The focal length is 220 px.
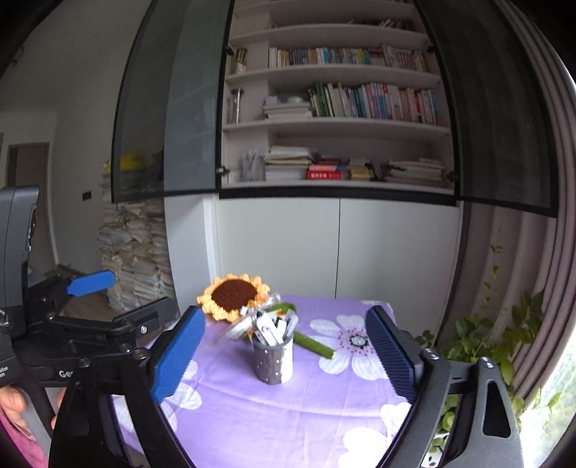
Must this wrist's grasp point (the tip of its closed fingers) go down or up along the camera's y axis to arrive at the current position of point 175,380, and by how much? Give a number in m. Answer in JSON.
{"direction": "down", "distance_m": 0.021}

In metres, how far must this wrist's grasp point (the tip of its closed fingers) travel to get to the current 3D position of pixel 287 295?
0.591

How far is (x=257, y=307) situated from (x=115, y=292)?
1451 mm

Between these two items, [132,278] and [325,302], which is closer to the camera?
[325,302]

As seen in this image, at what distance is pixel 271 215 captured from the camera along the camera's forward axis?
0.867 m

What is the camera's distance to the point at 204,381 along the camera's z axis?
342mm

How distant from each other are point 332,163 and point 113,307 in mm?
1863

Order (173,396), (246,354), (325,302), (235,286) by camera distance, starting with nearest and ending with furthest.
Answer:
(173,396), (246,354), (235,286), (325,302)

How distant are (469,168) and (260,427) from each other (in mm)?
1003

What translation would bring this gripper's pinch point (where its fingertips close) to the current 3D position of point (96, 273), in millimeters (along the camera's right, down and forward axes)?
(-190, -9, 31)

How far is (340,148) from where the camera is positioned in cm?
102.9

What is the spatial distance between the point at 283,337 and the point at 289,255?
21.85 inches

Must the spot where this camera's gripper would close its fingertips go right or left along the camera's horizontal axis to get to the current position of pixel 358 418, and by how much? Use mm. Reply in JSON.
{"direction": "right", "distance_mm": 114}

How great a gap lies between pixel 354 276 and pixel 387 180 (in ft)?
1.420

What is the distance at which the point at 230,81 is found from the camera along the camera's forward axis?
0.814 m

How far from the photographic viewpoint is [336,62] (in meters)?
0.784

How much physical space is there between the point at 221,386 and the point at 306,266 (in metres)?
0.612

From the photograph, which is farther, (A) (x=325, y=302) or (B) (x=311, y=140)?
(B) (x=311, y=140)

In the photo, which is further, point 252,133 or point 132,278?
point 132,278

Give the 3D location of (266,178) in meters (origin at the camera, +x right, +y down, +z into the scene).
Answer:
(-0.082, -0.286, 0.900)

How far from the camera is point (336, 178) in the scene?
0.803 metres

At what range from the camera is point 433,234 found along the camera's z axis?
74.1cm

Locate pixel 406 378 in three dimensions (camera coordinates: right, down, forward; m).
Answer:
(0.048, 0.052, 0.067)

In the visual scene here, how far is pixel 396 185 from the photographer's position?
2.459ft

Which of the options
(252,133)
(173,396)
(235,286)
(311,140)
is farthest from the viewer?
(311,140)

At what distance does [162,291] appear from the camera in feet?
3.764

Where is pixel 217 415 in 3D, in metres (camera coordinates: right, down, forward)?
(-0.111, 0.273, 0.269)
